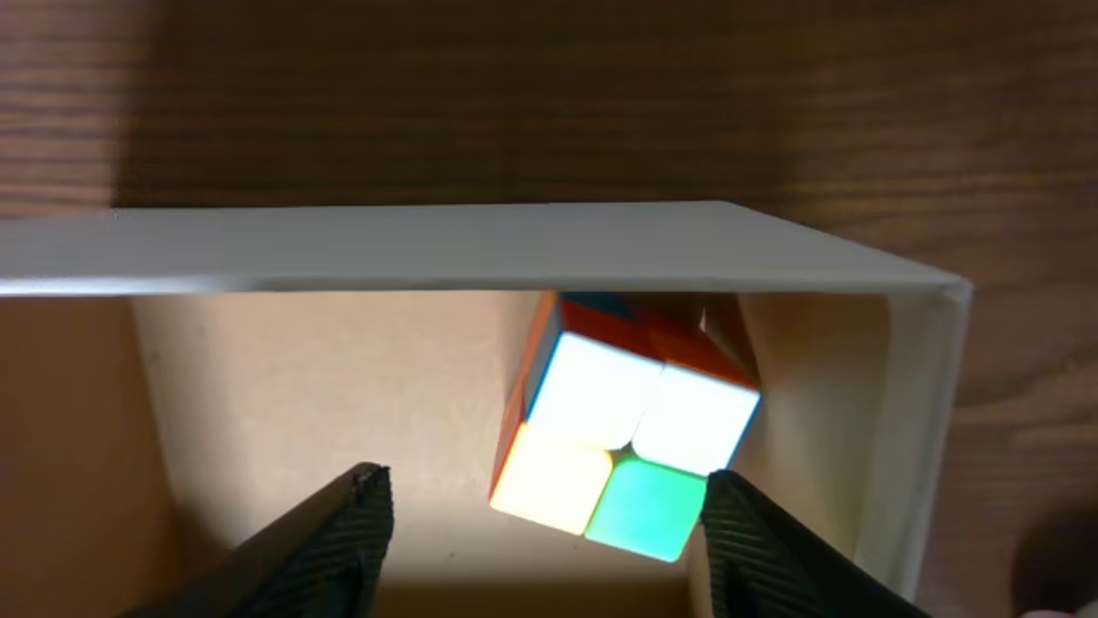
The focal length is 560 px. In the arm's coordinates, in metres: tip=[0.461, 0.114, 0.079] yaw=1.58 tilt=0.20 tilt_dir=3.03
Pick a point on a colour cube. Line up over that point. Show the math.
Colour cube: pixel (630, 404)
Going straight down, the gripper lands at: (540, 431)
Offset right in the image ≈ 0.020 m
Offset up in the image ≈ 0.006 m
Image right, in the arm's axes = (cos(yaw), sin(yaw)) = (cos(1.58), sin(1.58)) = (-0.009, 1.000)
Image up, in the arm's axes = (-sin(yaw), cos(yaw)) = (-1.000, -0.009)
Move = offset right × image right + offset up × image up = 0.020 × (-0.009, 1.000) + 0.006 × (-1.000, -0.009) = (-0.006, 0.020) m
New position = tip + move = (0.461, 0.114) + (-0.006, 0.020) = (0.455, 0.134) m
Length of the move = √((-0.006)² + 0.020²) = 0.021 m
Lined up before moving (within 0.02 m)? 0.021 ≥ 0.02, so no
